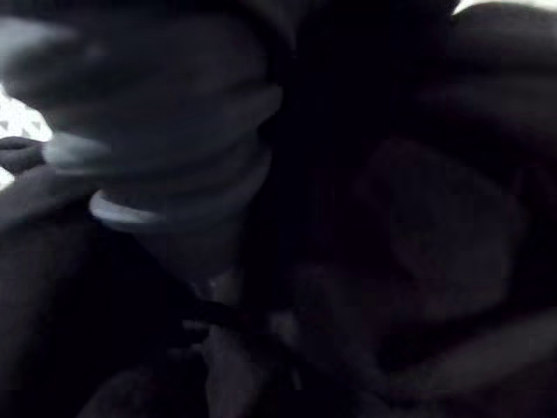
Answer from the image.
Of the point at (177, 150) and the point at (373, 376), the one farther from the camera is the point at (373, 376).
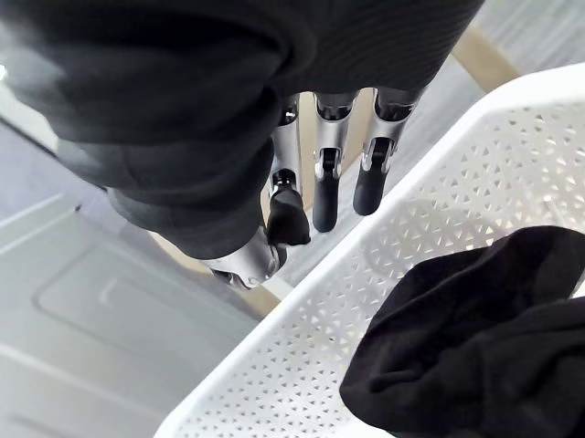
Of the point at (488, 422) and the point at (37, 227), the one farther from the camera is the point at (37, 227).
